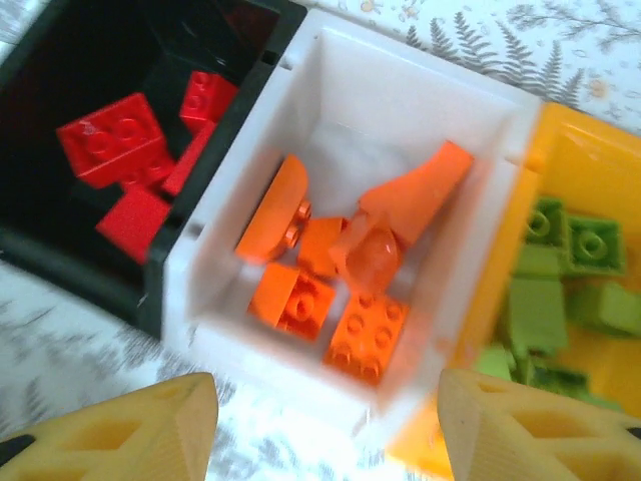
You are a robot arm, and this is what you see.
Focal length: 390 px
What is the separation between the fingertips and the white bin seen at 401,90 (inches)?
Approx. 6.3 in.
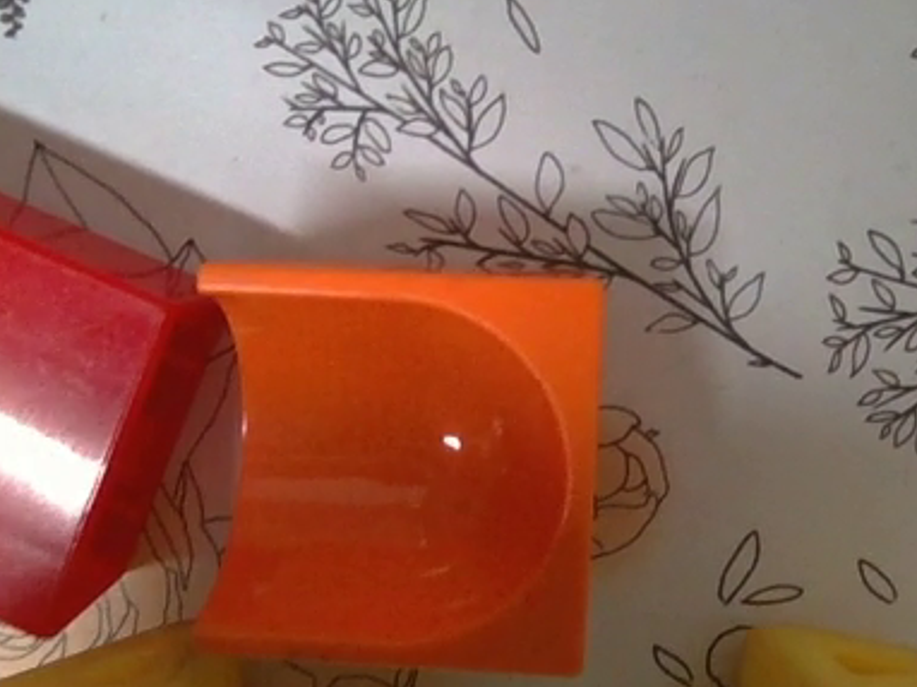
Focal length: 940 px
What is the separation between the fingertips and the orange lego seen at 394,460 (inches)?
Approx. 1.1 in.
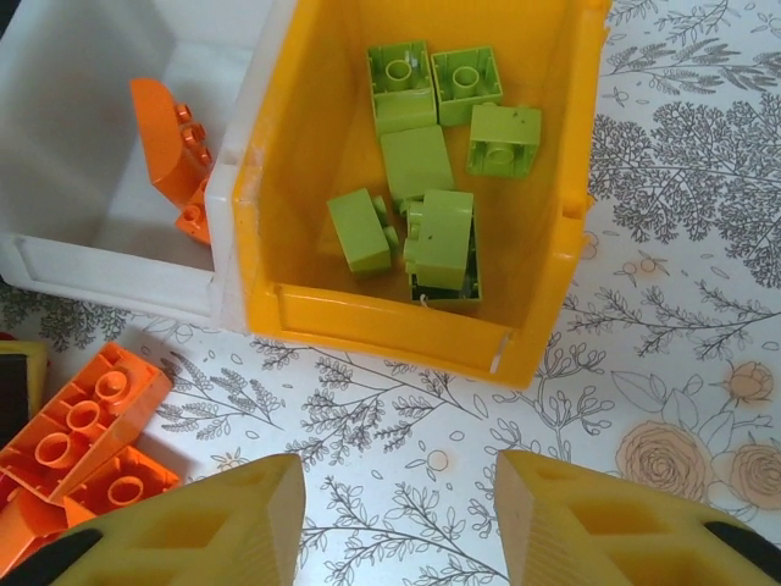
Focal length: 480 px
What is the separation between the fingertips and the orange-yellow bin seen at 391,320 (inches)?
Approx. 3.9 in.
